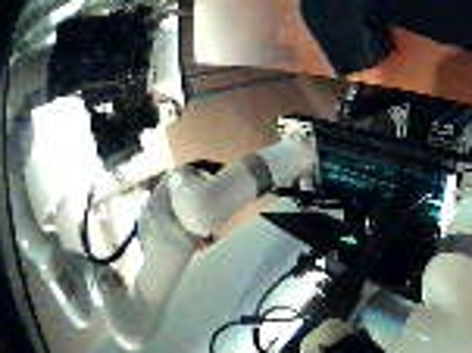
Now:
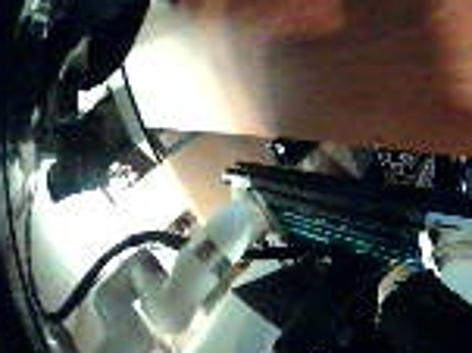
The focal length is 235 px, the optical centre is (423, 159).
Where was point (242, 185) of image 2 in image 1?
[301, 129]
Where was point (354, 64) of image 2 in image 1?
[462, 60]
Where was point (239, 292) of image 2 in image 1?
[268, 216]
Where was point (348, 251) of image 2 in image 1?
[374, 196]
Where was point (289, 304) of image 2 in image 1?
[313, 232]
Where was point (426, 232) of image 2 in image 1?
[454, 175]
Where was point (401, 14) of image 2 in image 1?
out of view
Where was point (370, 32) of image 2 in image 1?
out of view
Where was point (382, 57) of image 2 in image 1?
out of view
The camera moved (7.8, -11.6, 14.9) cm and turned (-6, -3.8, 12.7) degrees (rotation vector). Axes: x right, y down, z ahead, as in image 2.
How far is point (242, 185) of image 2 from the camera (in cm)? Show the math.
Match in image 1: (301, 129)
Lens distortion: too large to triangulate
Depth by eye ~ 39.5 cm
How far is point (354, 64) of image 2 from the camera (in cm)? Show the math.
Match in image 1: (462, 60)
Lens distortion: too large to triangulate
Depth by eye ~ 13.0 cm
